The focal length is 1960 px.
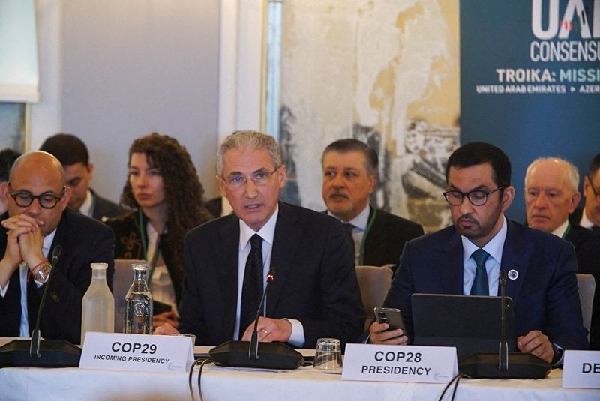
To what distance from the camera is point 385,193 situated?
1189cm

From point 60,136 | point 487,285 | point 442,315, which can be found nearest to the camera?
point 442,315

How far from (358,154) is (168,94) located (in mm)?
1706

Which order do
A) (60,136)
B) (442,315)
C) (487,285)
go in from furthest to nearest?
(60,136) → (487,285) → (442,315)

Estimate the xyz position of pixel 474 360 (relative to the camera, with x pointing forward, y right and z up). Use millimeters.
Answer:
(5216, 465, -428)

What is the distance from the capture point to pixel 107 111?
12.1m

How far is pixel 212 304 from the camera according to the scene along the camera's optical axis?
7215mm

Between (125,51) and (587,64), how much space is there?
9.30 feet

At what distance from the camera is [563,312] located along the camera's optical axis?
21.9 ft

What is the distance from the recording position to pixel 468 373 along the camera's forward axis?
517cm

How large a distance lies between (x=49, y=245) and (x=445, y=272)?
5.15 feet

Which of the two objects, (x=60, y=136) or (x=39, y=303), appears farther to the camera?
(x=60, y=136)

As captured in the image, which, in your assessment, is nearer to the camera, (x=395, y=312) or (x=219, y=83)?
(x=395, y=312)

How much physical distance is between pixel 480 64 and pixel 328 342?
5.99 metres

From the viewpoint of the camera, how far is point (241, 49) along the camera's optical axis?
1187 centimetres

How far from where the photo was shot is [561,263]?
6.89m

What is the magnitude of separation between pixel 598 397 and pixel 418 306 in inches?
39.7

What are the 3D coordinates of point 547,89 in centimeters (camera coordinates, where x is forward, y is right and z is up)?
(1137, 144, 64)

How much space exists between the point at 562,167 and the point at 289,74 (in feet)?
7.04

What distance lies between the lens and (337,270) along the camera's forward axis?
7.25m

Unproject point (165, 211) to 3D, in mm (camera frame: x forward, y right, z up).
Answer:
(10525, -724, -60)

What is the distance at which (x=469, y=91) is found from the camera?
1146cm

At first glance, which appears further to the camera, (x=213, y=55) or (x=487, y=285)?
(x=213, y=55)
